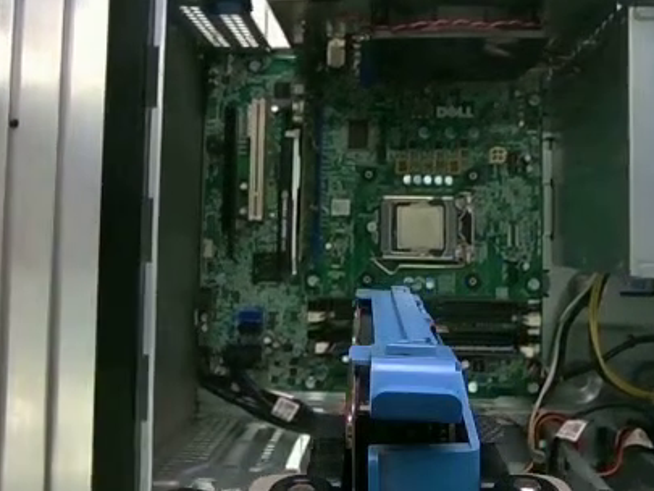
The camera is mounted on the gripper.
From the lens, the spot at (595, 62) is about 36.1 centimetres away.
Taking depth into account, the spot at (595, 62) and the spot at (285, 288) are 25.6 centimetres apart.
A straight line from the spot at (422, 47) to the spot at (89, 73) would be 29.0 centimetres long.
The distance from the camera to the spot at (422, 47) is 33.4 centimetres.
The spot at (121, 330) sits 31.6 centimetres from the camera.
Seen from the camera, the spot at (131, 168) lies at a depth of 31.5 centimetres.
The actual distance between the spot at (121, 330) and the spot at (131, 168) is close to 7.8 centimetres.
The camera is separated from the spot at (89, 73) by 50.0 centimetres.
